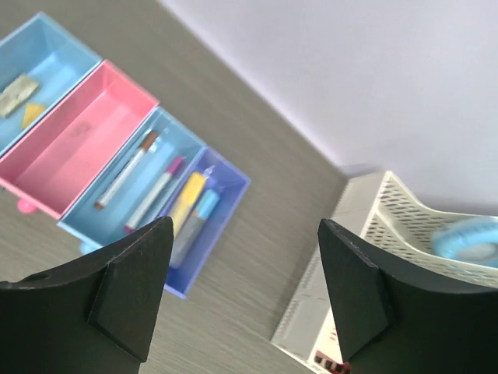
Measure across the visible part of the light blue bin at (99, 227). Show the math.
Real size ≈ 18.3 cm
Opposite edges: (81, 249), (185, 127)
Size in pixels = sqrt((185 - 81)^2 + (249 - 127)^2) = 160 px
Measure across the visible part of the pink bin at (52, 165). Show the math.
Real size ≈ 17.0 cm
Opposite edges: (22, 198), (126, 76)
Size in pixels = sqrt((126 - 22)^2 + (198 - 76)^2) = 160 px
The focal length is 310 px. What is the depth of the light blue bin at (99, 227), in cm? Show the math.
Distance = focal length * real size / size in pixels = 310 * 18.3 / 160 = 35.5 cm
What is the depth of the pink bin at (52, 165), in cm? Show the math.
Distance = focal length * real size / size in pixels = 310 * 17.0 / 160 = 32.9 cm
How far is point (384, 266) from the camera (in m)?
0.084
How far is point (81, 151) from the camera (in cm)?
37.6
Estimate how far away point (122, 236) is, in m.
0.380
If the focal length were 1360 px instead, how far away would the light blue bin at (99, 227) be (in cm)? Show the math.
Distance = focal length * real size / size in pixels = 1360 * 18.3 / 160 = 155.6 cm
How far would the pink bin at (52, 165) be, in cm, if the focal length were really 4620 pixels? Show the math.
Distance = focal length * real size / size in pixels = 4620 * 17.0 / 160 = 490.9 cm
